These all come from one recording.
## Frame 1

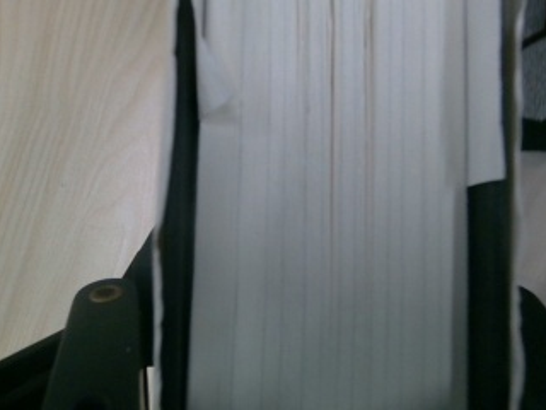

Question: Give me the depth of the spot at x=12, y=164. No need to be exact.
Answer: Its depth is about 0.24 m.

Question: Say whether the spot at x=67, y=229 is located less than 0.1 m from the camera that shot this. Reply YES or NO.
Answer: NO

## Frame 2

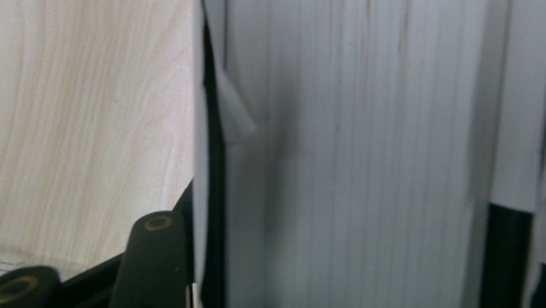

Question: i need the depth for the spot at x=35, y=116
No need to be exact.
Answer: About 0.23 m.

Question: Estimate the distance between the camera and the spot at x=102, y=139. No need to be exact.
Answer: Roughly 0.24 m.

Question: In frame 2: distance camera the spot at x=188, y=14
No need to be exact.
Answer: It's 0.24 m away.

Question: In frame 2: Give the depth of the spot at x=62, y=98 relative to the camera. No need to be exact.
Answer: Close to 0.23 m.

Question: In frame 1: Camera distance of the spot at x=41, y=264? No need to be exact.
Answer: Maybe 0.23 m.

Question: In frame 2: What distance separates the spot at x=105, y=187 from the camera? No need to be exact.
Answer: Somewhere near 0.24 m.

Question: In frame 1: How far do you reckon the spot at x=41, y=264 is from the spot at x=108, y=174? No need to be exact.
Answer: 0.07 m or so.

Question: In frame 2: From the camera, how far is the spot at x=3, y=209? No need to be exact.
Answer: About 0.23 m.

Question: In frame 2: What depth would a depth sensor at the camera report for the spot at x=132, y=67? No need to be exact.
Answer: About 0.23 m from the camera.

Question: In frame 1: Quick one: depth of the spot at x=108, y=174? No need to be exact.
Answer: About 0.24 m from the camera.

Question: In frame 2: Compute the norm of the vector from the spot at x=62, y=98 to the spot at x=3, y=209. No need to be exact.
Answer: About 0.10 m, straight-line.

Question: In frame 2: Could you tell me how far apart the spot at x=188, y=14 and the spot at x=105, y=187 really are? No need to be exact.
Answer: They're about 0.15 m apart.

